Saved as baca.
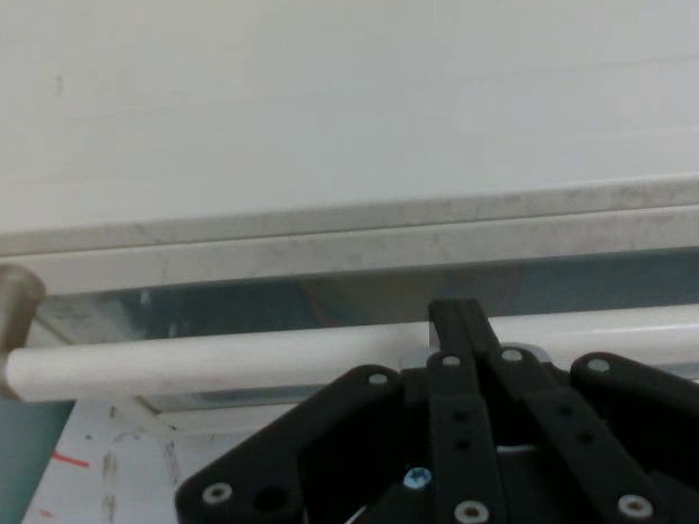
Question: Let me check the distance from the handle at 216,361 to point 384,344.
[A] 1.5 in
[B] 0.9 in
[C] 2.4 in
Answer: C

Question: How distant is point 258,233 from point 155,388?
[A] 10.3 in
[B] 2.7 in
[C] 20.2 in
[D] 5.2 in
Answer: B

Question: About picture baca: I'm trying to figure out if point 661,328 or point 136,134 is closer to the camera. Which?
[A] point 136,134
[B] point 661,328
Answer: B

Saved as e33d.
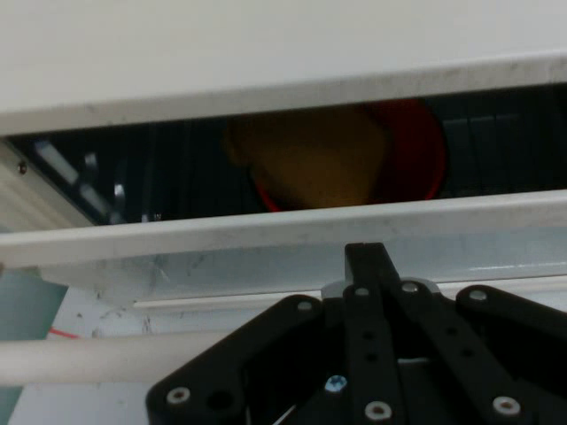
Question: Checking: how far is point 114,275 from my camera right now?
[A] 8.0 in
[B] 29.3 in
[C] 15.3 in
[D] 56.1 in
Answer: C

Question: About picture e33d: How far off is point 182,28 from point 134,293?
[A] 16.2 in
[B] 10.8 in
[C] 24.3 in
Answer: B

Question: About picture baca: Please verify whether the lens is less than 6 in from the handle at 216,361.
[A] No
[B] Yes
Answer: A

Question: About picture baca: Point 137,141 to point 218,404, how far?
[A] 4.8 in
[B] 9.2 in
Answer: B

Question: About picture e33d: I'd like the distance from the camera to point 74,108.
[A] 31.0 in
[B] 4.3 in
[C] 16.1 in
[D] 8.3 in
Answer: D

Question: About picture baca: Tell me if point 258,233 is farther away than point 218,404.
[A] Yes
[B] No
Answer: B

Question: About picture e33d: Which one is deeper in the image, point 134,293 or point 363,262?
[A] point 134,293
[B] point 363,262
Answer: A

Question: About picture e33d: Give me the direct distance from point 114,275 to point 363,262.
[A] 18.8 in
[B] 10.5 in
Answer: B

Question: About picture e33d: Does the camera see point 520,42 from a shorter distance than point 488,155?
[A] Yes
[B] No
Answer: A

